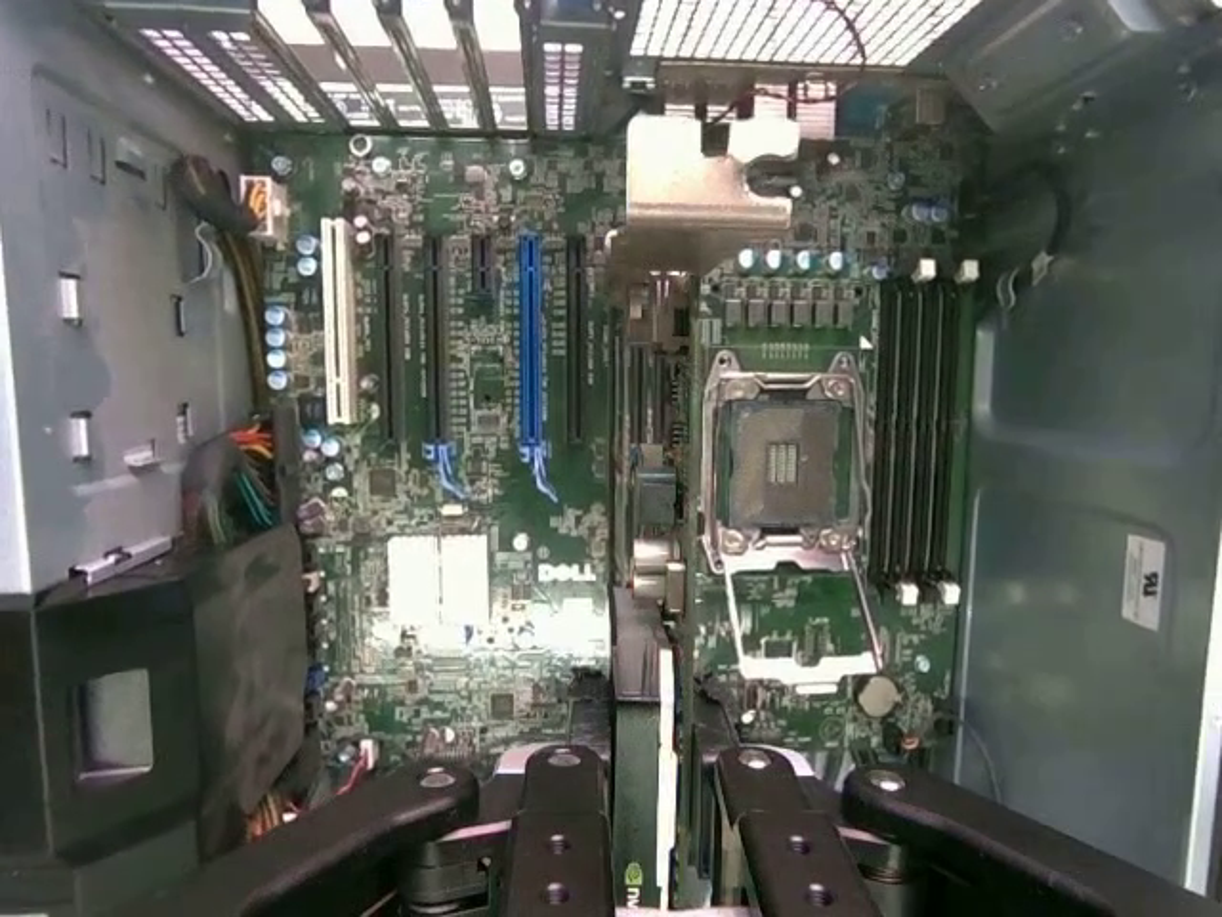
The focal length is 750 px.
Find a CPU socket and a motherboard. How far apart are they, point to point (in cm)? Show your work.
CPU socket: pixel (783, 459), depth ≈ 34.8 cm
Motherboard: pixel (459, 572), depth ≈ 33.9 cm
Offset in the image plane ≈ 15.7 cm
Depth offset = 34.8 − 33.9 = 0.9 cm
Distance = √(offset in the image plane² + depth offset²) = √(15.7² + 0.9²) = 15.7 cm
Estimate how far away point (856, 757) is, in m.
0.375
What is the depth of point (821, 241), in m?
0.340
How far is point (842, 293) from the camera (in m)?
0.343
